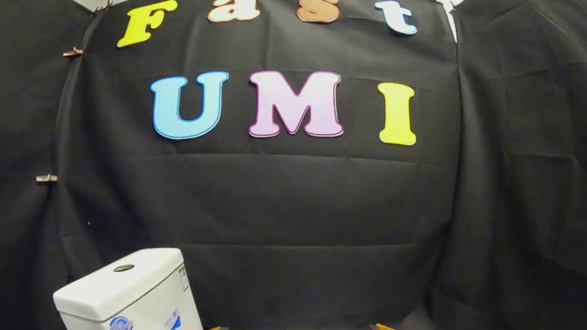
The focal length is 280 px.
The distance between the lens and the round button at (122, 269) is 45.0 cm.
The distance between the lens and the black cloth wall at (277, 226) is 100.4 cm.
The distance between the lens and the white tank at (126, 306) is 33.6 cm.
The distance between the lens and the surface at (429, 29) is 125.2 cm.
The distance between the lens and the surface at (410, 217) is 106.9 cm.
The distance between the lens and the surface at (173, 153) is 100.5 cm.
